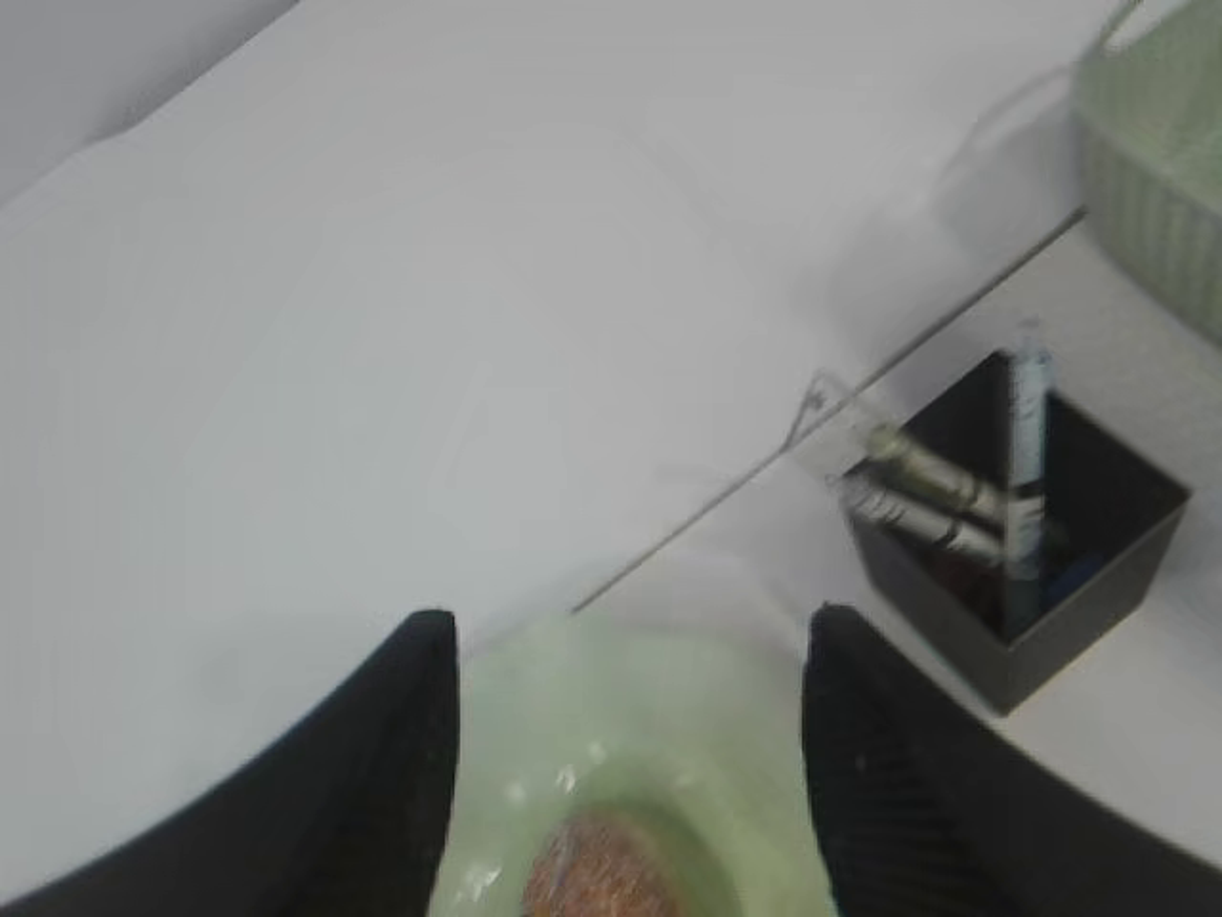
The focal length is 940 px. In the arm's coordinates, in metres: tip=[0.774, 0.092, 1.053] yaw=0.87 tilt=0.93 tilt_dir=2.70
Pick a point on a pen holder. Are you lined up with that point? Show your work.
Pen holder: pixel (1117, 511)
Spot straight below the gripper: (863, 874)
Offset right in the picture ~ 0.098 m
Offset up in the picture ~ 0.096 m
Picture right, in the arm's axes = (cos(yaw), sin(yaw)) = (cos(0.87), sin(0.87)) = (0.645, 0.764)
Picture up, in the arm's axes = (-sin(yaw), cos(yaw)) = (-0.764, 0.645)
Move = offset right * picture right + offset up * picture up = 0.098 * (0.645, 0.764) + 0.096 * (-0.764, 0.645) = (-0.010, 0.137) m
Target = tip + move = (0.774, 0.092) + (-0.010, 0.137) = (0.764, 0.229) m
Length of the move = sqrt((-0.010)**2 + 0.137**2) = 0.137 m
Lined up (within 0.02 m)? 0.137 >= 0.02, so no
